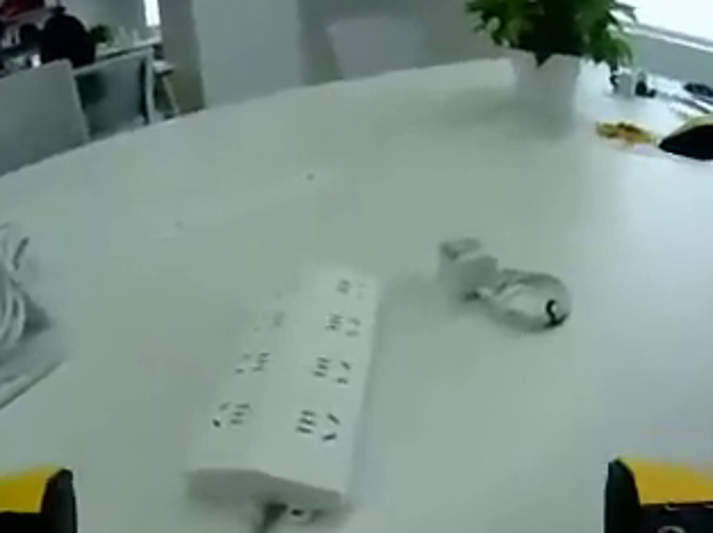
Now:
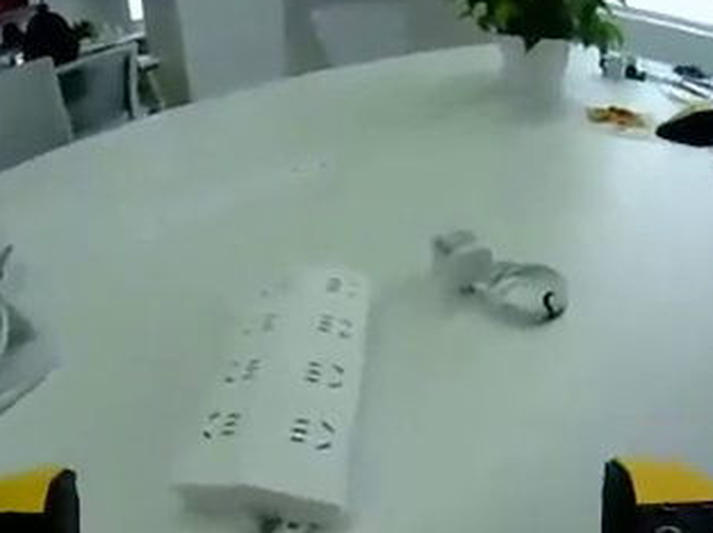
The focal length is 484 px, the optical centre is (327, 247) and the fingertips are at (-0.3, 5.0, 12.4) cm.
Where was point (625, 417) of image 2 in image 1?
[628, 425]
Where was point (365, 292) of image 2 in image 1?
[374, 294]
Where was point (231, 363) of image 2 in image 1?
[241, 356]
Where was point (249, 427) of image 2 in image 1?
[257, 417]
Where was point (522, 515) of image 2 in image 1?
[524, 512]
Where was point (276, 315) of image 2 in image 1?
[286, 313]
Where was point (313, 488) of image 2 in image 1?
[317, 476]
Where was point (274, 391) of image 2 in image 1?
[283, 384]
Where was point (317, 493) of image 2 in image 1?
[321, 480]
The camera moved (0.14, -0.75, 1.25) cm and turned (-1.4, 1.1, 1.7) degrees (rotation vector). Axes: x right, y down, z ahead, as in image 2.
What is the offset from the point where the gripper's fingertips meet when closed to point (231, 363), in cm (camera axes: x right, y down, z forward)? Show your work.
In image 1: (241, 356)
Lens distortion: small
Corrected for the turn = (241, 356) rotated by (1.4, -1.1, -1.7) degrees = (235, 347)
Parallax in y = 347 − 363 = -16 px
Pixels from centre = 347 − 247 = 100 px
Depth = (focal length × move down − pixels from centre × move ahead) / parallax = (484 × (-0.75) − 100 × 1.25) / (-16) = (-363 − 125) / (-16) = -488 / (-16) = 30.5 cm
Right of the camera ≈ -6.3 cm
Down from the camera ≈ 7.5 cm
From the fingertips = (right, down, depth) − fingertips = (-6.3, 7.5, 30.5) − (-0.3, 5.0, 12.4) = (-6.0, 2.5, 18.1) cm
Between the fingers? no
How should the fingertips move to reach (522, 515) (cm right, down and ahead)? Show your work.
In image 1: (524, 512)
Lens distortion: too large to triangulate
Estimated depth ≈ 21.0 cm
Right of the camera ≈ 10.2 cm
Down from the camera ≈ 14.0 cm
From the fingertips = (right, down, depth) − fingertips = (10.2, 14.0, 21.0) − (-0.3, 5.0, 12.4) = (10.5, 9.0, 8.6) cm
Between the fingers? no
